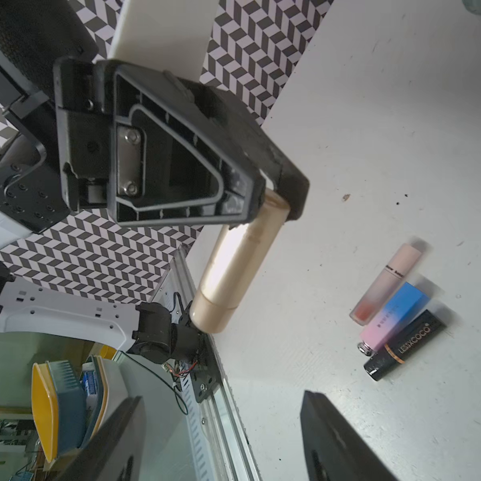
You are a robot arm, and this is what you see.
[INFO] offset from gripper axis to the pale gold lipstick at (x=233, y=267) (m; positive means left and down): (-0.007, -0.032)
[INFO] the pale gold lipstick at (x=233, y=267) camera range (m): 0.113
